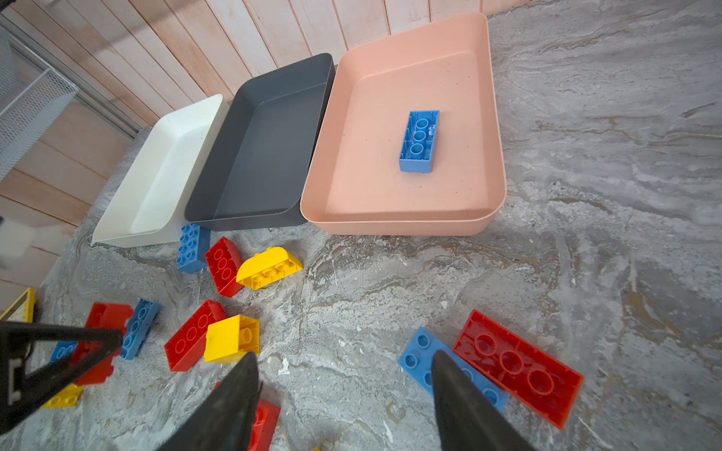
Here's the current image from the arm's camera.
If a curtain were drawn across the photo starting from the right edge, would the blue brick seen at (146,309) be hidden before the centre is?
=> no
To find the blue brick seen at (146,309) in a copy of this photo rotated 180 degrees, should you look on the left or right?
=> right
